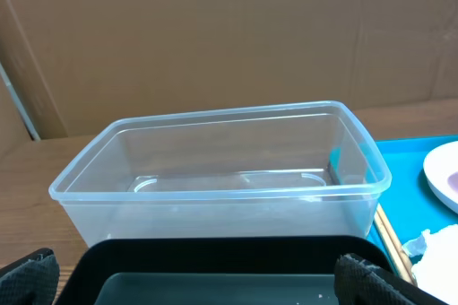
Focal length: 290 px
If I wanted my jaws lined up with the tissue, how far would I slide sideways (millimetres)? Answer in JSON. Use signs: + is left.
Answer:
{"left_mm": -192}
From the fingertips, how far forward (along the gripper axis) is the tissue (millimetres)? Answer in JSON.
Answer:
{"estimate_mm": 90}
